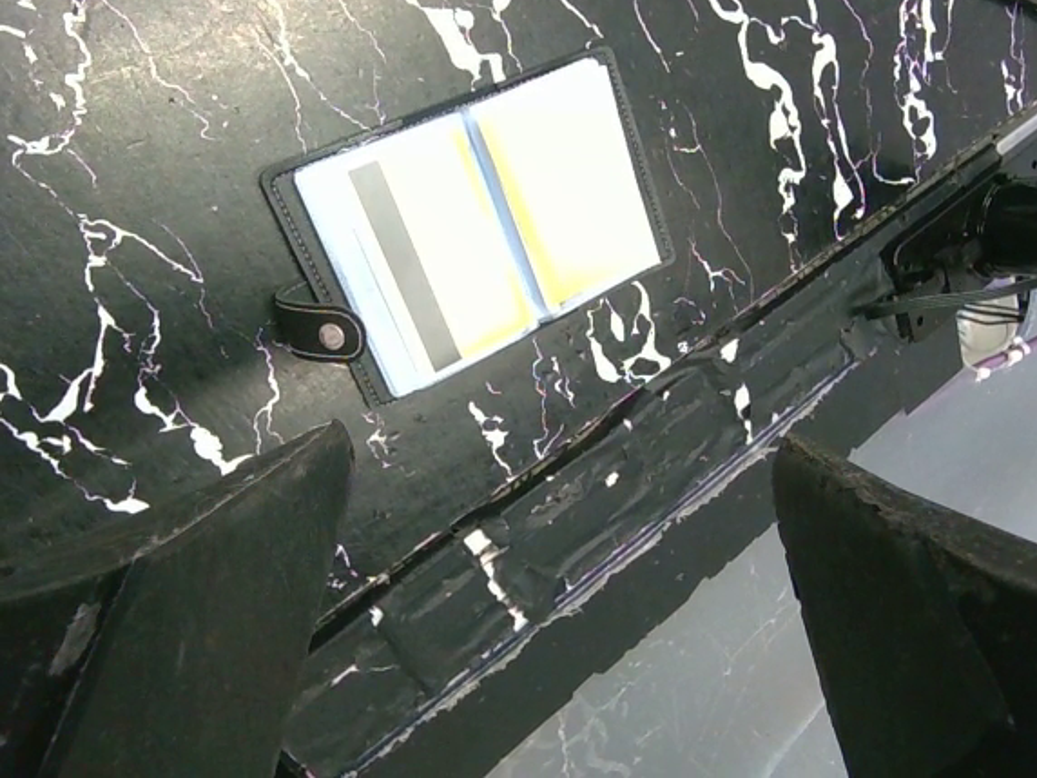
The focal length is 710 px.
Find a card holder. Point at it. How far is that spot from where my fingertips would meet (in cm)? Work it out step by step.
Where the fingertips would meet: at (558, 438), depth ≈ 14.9 cm
Card holder: at (445, 233), depth ≈ 28.4 cm
Ahead = object depth − fingertip depth = 28.4 − 14.9 = 13.5 cm
Right of the fingertips ≈ -4.7 cm
Down from the fingertips ≈ -6.5 cm
Total distance = √(ahead² + right² + down²) = √(13.5² + (-4.7)² + (-6.5)²) = 15.7 cm
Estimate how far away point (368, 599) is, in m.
0.310
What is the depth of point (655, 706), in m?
0.405
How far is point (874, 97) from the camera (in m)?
0.403
